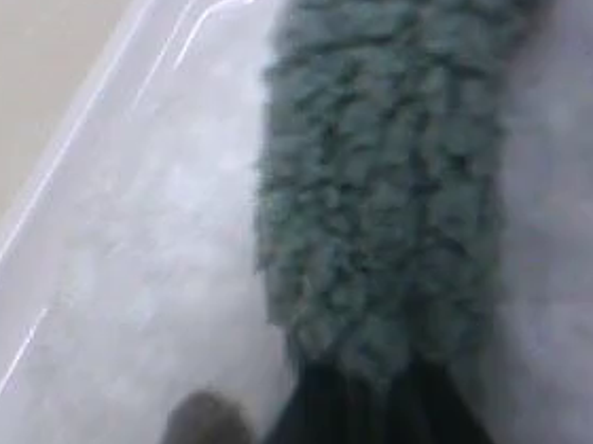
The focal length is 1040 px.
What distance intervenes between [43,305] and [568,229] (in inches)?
7.79

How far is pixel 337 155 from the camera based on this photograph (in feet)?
0.402

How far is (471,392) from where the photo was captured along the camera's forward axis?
0.122 meters

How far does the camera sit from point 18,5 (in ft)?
1.117

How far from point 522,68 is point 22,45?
0.780 ft

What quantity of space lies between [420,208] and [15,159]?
219mm

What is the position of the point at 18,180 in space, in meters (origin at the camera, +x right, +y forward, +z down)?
(-0.080, 0.312, -0.012)

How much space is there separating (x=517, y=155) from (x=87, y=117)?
0.709ft

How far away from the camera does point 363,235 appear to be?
0.120 m

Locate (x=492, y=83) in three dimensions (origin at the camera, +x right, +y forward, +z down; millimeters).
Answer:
(23, 121, -16)

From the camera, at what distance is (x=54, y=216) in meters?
0.304

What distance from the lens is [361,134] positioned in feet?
0.399

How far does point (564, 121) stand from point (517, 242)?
0.016 metres

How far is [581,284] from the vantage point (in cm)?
12.2

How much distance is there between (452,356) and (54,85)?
0.770 feet

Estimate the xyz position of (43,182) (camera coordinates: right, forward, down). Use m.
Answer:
(-0.073, 0.309, -0.011)

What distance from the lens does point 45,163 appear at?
1.026ft

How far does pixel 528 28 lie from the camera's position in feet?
0.415
